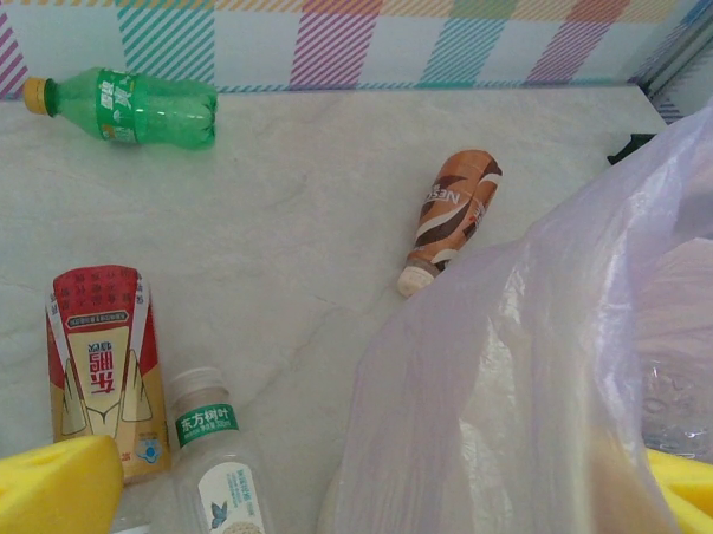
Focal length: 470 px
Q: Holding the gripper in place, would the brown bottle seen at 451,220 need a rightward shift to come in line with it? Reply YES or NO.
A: NO
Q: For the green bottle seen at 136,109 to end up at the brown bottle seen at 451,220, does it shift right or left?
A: right
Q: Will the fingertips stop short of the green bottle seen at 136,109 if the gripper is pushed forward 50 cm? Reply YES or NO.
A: NO
